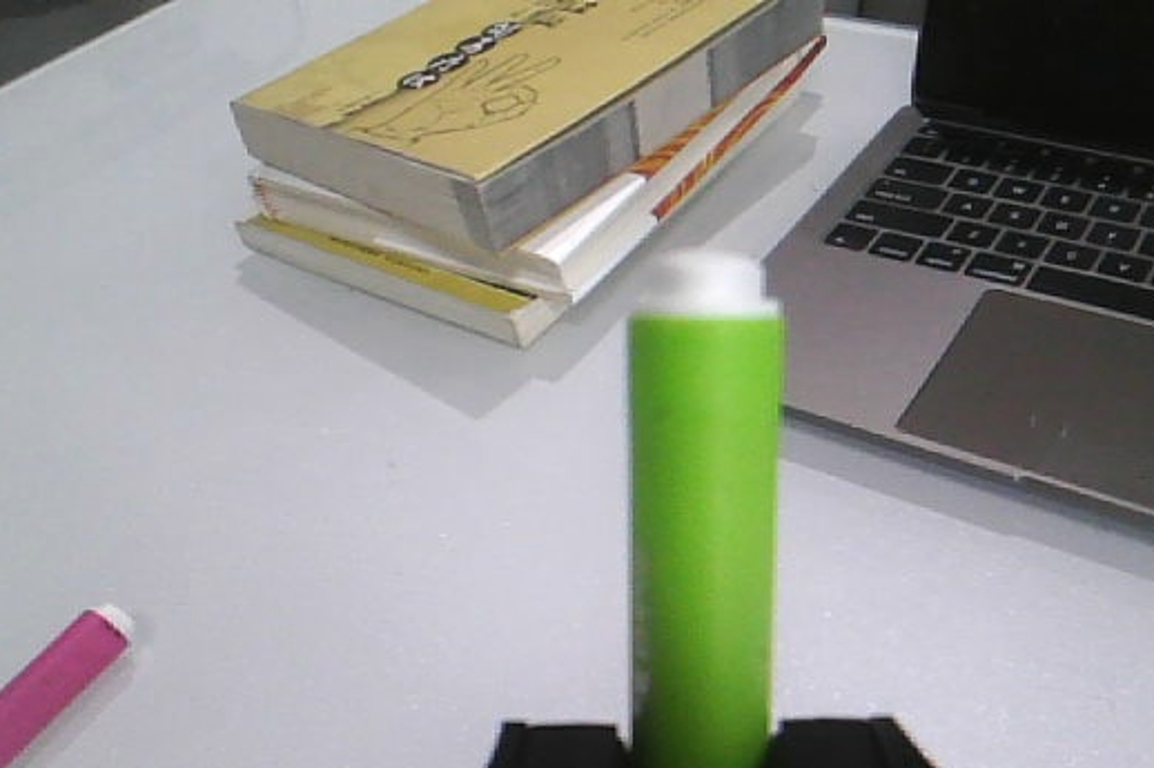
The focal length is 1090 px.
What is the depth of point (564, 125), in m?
0.385
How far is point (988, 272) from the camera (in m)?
0.406
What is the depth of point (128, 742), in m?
0.303
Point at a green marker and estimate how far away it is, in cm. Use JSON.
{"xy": [705, 332], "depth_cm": 9.3}
